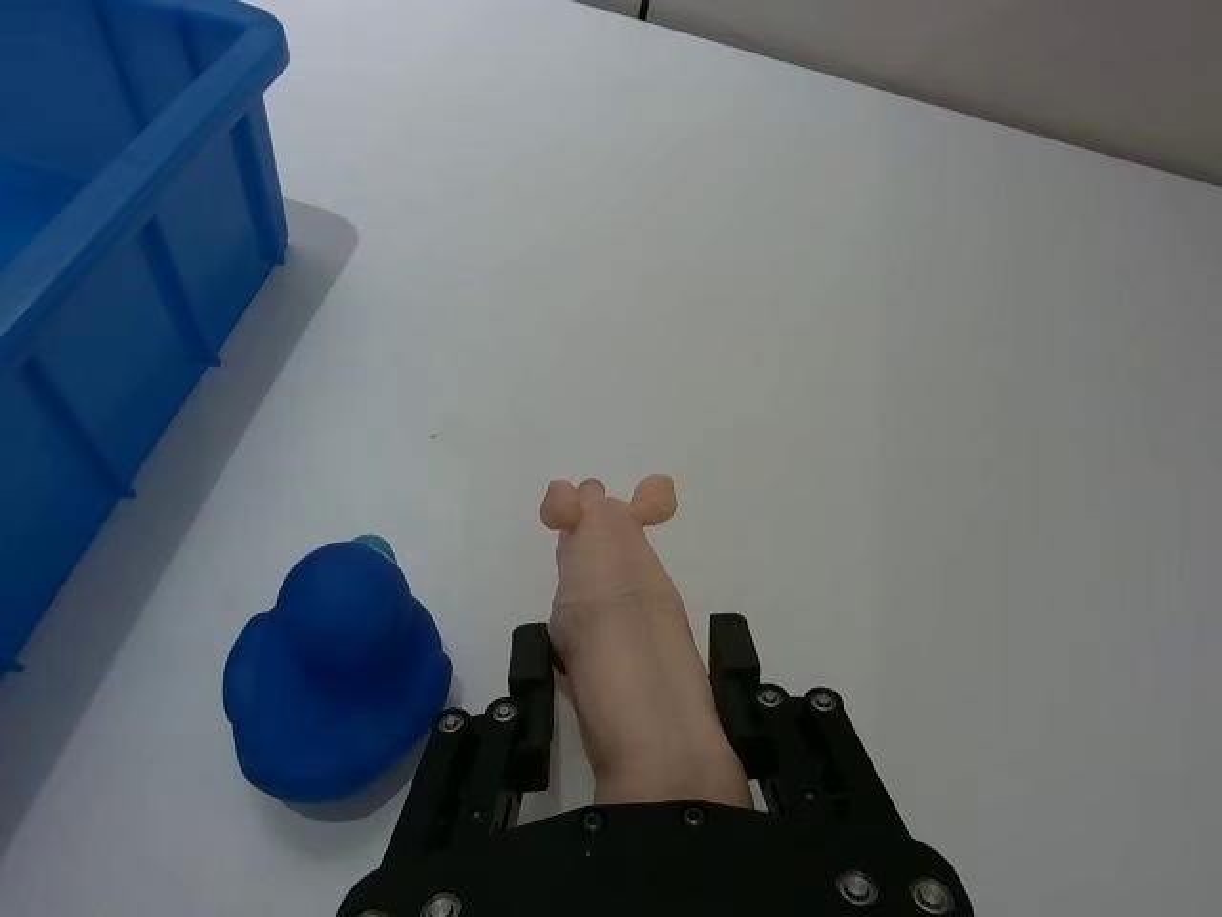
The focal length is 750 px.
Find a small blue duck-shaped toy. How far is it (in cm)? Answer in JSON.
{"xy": [337, 677], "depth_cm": 15.1}
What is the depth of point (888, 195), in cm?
34.7
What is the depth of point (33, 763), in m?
0.163
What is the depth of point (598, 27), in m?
0.384
